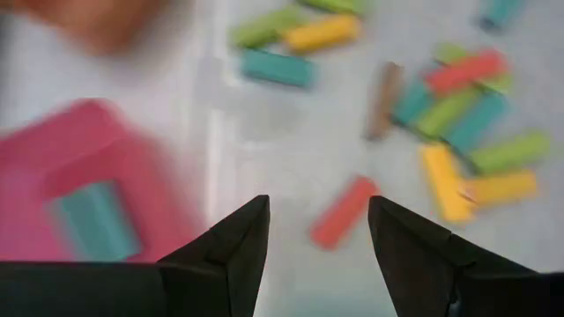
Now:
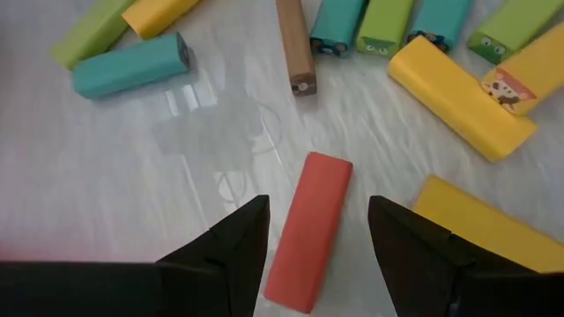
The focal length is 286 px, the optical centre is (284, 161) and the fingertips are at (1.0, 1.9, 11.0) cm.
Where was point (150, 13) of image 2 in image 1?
[303, 40]
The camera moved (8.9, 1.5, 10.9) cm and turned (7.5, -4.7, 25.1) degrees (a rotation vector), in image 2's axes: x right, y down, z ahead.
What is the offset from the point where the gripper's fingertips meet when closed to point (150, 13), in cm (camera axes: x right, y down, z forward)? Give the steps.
Match in image 1: (303, 40)
Lens distortion: small
Without the rotation = (303, 40) rotated by (-7.5, 4.7, -25.1) degrees = (281, 79)
Shift in x = 281 - 150 = 131 px
Pixels from centre = 281 - 284 = -3 px
Depth = (focal length * move right - pixels from centre * move ahead) / shift = (286 * 8.9 - (-3) * 10.9) / 131 = (2545.4 - (-32.7)) / 131 = 2578.1 / 131 = 19.7 cm
Right of the camera ~ -9.4 cm
Down from the camera ~ -10.3 cm
From the fingertips = (right, down, depth) - fingertips = (-9.4, -10.3, 19.7) - (1.0, 1.9, 11.0) = (-10.4, -12.2, 8.7) cm
Between the fingers? no
